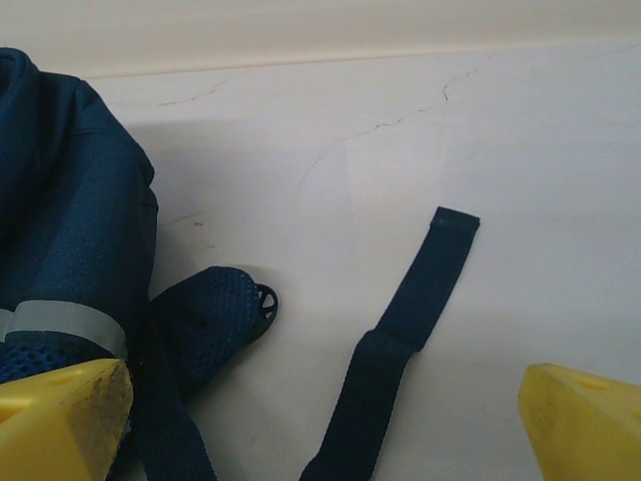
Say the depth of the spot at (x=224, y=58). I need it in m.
I'd estimate 0.434 m.
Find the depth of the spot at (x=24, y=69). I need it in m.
Around 0.169 m.
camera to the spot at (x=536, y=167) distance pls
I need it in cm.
Estimated at 25.0 cm.
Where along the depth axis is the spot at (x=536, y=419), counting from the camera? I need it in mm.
That's 87 mm.
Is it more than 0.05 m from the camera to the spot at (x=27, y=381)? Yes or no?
yes
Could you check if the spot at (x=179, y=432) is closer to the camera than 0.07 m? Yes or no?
no
